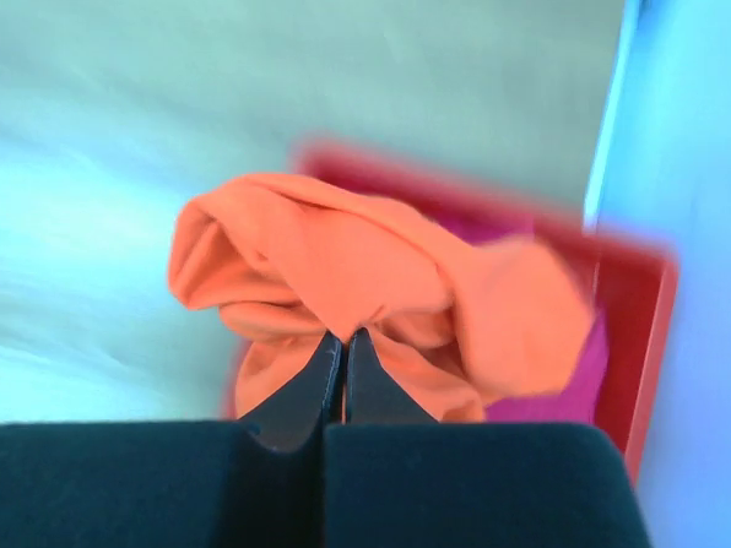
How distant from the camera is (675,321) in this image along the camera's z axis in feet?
1.187

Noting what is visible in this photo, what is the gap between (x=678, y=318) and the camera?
1.182 feet

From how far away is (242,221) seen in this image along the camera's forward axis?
157 millimetres

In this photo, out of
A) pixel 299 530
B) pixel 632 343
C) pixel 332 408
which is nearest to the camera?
pixel 299 530

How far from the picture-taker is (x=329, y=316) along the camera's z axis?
0.143 m

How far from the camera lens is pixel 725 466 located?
11.51 inches

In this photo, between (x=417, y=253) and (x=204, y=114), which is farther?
(x=204, y=114)

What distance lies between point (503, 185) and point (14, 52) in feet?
1.401

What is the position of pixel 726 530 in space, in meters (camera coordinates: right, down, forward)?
(0.215, 0.152, 0.282)

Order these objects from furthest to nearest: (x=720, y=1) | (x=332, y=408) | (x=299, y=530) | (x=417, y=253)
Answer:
(x=720, y=1), (x=417, y=253), (x=332, y=408), (x=299, y=530)

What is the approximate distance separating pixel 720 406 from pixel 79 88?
1.750 ft

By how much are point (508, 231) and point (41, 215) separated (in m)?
0.371

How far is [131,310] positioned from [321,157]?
0.201 m

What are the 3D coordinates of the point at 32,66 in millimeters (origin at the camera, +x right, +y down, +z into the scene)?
(-275, -171, 395)

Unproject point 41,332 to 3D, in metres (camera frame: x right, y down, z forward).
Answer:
(-0.259, 0.047, 0.381)

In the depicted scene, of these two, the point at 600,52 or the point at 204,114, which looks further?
the point at 600,52

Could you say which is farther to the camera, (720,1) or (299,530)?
(720,1)

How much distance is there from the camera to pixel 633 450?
1.133 ft

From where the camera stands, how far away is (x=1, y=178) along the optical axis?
386 mm

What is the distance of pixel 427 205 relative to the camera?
355 mm

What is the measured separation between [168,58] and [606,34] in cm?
40.0

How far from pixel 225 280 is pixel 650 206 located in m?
0.400

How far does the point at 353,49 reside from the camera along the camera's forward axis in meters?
0.424
